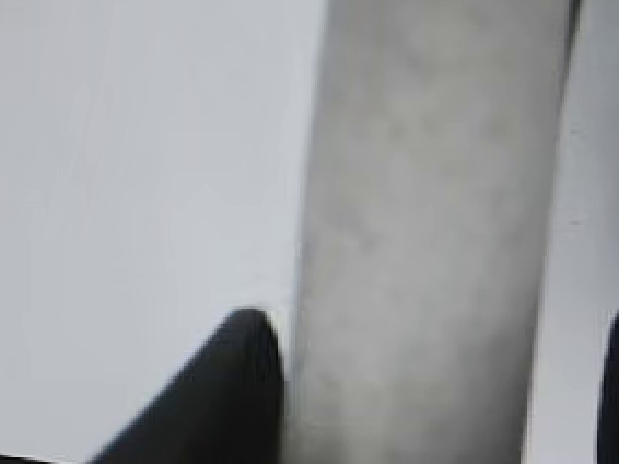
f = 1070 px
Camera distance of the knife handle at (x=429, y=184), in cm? Approx. 7.0 cm
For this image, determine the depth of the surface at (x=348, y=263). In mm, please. Approx. 74 mm
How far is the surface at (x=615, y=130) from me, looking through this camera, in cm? Approx. 21.1 cm
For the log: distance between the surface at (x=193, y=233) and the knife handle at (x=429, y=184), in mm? Approx. 180 mm
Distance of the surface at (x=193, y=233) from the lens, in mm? Approx. 248 mm
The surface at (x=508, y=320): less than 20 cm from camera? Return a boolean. True
